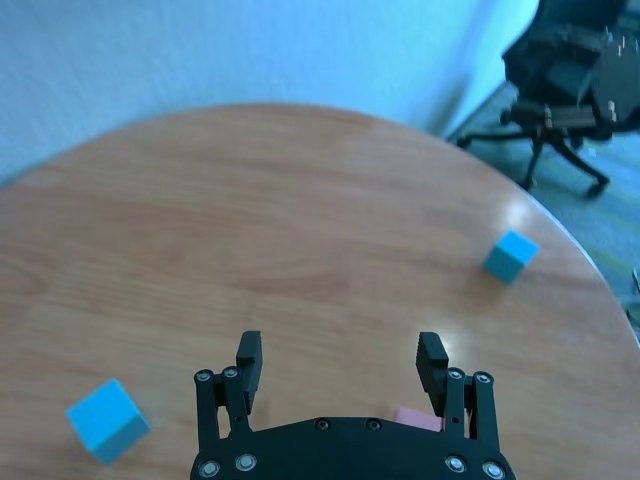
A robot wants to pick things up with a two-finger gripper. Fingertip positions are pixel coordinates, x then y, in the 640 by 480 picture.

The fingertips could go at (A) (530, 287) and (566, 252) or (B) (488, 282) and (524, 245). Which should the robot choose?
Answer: B

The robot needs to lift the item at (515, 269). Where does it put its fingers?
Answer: [[484, 246], [531, 280]]

